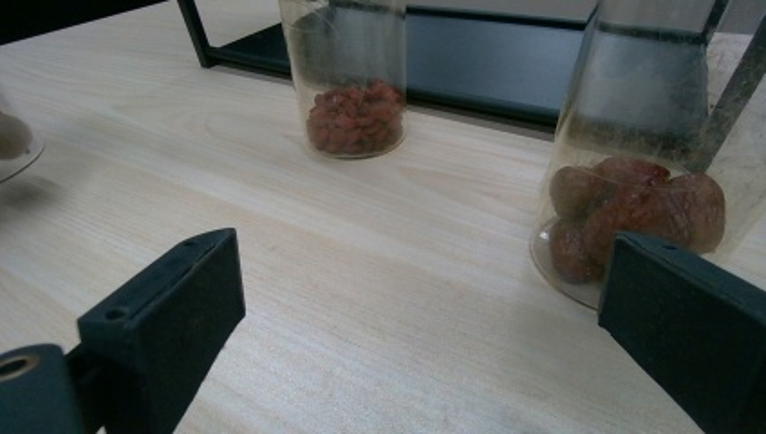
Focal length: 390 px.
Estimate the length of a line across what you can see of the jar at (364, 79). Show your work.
Physical span ≈ 6.3 cm
Opposite edges: (293, 79), (405, 79)
Apparent span = 405 - 293 = 112 px
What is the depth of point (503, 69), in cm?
31.2
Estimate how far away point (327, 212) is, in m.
0.20
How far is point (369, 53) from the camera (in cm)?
20.1
